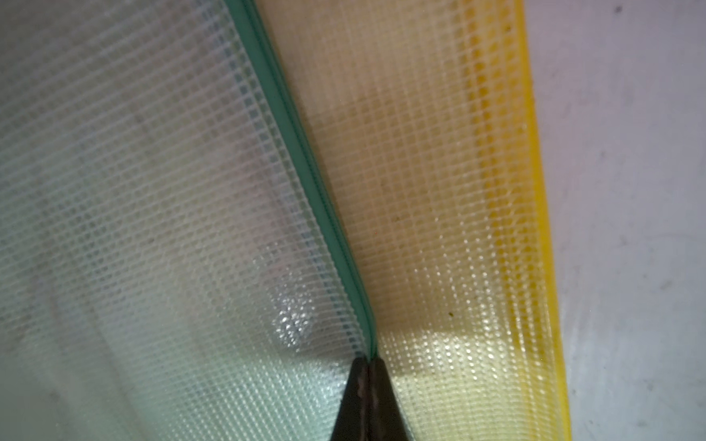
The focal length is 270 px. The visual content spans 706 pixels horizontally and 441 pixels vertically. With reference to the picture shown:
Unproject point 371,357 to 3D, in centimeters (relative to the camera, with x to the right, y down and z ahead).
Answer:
(0.6, 4.4, 9.2)

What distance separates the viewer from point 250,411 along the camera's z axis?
10.3cm

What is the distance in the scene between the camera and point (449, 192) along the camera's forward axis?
0.078 metres

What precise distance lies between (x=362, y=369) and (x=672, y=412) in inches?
4.39

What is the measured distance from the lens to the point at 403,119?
7.3 cm

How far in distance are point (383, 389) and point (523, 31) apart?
0.096 meters

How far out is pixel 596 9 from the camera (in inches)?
2.48

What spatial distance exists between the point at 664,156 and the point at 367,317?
9.4 cm

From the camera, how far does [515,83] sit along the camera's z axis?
0.067m

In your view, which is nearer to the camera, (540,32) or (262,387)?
(540,32)

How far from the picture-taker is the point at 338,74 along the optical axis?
2.79 inches

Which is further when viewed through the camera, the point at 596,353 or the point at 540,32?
the point at 596,353

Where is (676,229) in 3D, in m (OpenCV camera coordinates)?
(0.094, 0.002, 0.074)

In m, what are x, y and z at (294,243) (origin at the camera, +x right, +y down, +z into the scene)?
(-0.018, 0.007, 0.083)

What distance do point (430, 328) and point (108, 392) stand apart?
120 millimetres

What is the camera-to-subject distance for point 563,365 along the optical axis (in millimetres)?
89

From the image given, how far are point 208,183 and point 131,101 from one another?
0.027m

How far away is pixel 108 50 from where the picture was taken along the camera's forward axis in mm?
71

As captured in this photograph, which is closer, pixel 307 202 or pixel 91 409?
pixel 307 202

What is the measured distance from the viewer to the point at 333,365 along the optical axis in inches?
3.70

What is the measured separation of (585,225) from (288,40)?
96 mm
